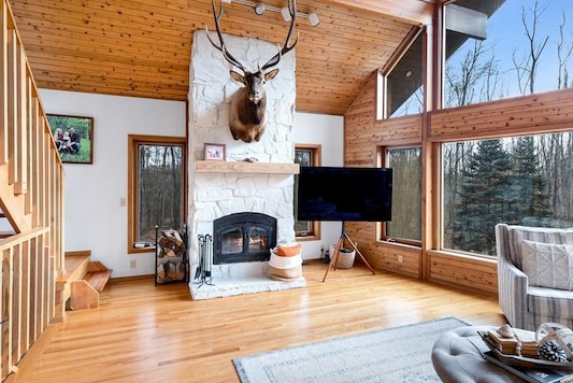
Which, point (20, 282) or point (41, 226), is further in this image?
point (41, 226)

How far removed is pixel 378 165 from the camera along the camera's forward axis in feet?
17.8

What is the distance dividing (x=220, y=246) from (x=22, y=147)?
2.49 m

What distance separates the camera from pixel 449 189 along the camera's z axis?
15.3 feet

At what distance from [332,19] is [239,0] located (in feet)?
4.35

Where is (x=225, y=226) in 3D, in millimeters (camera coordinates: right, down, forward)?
(-811, 457, 4253)

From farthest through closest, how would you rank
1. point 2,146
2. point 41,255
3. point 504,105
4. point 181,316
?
1. point 504,105
2. point 181,316
3. point 41,255
4. point 2,146

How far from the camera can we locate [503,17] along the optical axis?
13.5 feet

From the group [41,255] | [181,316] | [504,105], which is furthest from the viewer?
[504,105]

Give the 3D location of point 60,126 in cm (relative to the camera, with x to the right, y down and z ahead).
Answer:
(-301, -87, 422)

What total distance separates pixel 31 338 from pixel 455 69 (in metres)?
5.66

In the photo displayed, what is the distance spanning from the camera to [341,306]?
11.9 ft

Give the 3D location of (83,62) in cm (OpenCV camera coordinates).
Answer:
(-259, -164, 402)

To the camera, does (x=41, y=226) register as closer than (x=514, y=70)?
Yes

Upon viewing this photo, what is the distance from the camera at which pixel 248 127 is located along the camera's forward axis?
4.03 metres

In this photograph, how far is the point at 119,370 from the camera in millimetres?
2324

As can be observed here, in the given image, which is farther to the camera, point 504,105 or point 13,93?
point 504,105

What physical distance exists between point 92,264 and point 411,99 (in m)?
5.24

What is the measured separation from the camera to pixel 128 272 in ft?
15.0

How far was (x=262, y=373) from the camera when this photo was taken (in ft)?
7.47

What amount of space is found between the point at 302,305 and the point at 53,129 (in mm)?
3910

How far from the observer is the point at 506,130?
3873 mm

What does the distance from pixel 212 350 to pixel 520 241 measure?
309 cm
